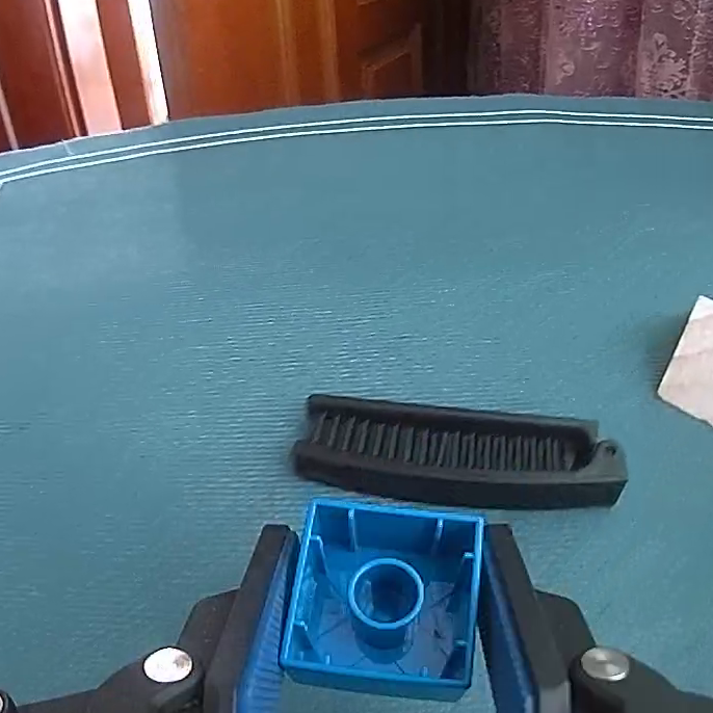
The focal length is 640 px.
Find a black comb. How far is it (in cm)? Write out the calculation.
Pixel: (439, 456)
Opposite edges: (298, 441), (626, 473)
Span in pixels = sqrt((626 - 298)**2 + (473 - 441)**2) = 330 px
Real span ~ 10.1 cm
Depth = focal length * real span / span in pixels = 640 * 10.1 / 330 = 19.6 cm
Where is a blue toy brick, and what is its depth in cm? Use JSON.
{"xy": [410, 634], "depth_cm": 10.1}
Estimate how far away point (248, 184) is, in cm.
34.0
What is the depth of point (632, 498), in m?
0.193
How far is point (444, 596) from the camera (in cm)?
11.0
